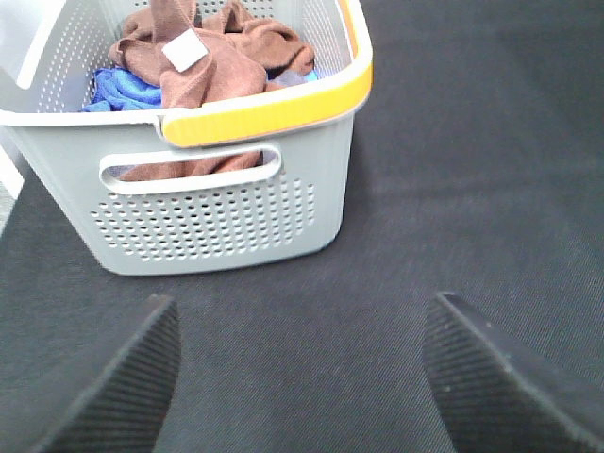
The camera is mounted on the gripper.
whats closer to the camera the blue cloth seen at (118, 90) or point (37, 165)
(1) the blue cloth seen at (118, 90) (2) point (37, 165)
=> 2
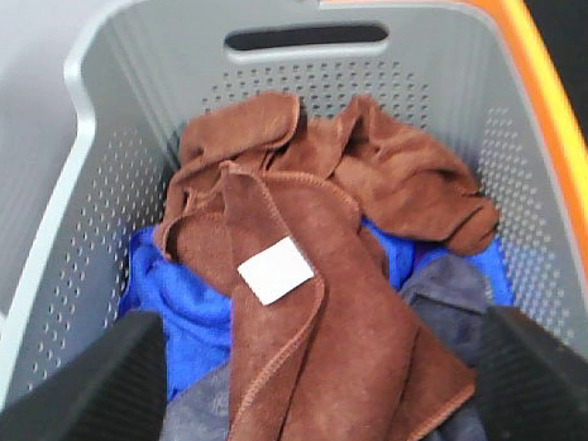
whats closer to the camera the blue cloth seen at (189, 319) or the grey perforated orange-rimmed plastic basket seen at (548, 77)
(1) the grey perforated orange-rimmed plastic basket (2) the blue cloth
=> 1
